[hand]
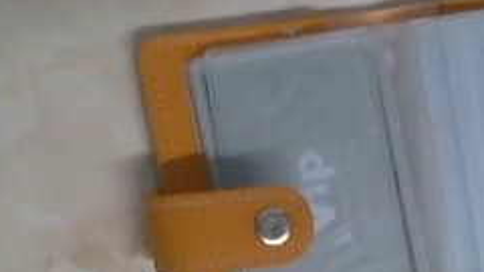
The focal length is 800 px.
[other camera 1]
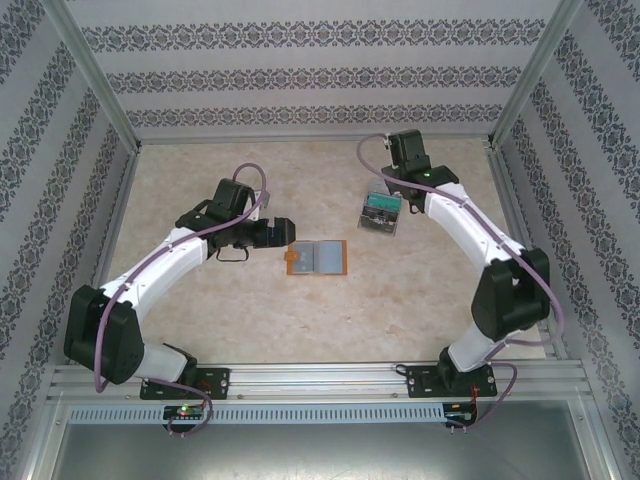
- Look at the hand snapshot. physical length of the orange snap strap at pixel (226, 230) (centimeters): 4
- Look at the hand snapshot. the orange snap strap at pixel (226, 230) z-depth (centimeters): 21
